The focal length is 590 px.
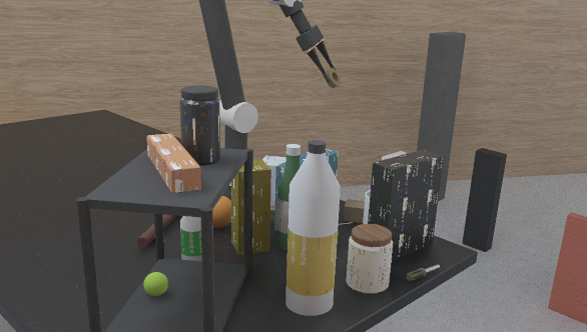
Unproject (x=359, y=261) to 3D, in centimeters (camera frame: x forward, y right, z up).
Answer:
(110.0, 12.4, -18.1)

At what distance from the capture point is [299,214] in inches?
39.03

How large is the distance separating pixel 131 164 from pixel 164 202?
0.187m

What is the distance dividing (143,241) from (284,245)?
0.304 metres

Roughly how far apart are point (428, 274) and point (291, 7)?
36.58 inches

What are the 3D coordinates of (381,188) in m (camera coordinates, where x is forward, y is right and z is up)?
(1.203, 0.181, -0.047)

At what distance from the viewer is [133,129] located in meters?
2.182

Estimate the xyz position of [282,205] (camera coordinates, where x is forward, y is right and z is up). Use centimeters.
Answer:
(126.1, -2.3, -8.5)

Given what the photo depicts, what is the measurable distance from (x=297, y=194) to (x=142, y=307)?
0.340 meters

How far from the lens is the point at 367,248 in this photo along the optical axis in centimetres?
108.8

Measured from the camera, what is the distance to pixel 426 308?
2.515 meters

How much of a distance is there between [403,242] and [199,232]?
1.422 feet

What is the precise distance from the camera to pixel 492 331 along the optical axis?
7.745 ft

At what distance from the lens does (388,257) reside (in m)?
1.104

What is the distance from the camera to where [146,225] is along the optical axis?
139.0 centimetres

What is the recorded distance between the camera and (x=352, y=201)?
147.1cm

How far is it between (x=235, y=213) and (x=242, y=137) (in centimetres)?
42.1

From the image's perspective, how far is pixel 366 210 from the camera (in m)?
1.330
